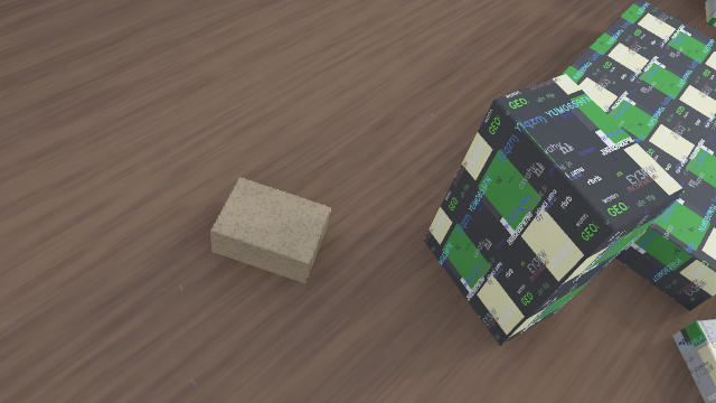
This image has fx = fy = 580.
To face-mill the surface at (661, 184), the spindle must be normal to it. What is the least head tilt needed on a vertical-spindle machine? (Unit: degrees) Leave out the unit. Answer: 0
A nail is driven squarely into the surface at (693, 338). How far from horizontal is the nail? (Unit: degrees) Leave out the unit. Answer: 0
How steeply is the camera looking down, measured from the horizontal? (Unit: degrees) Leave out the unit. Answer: 53
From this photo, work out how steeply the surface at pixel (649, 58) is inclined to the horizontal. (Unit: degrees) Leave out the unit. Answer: 0
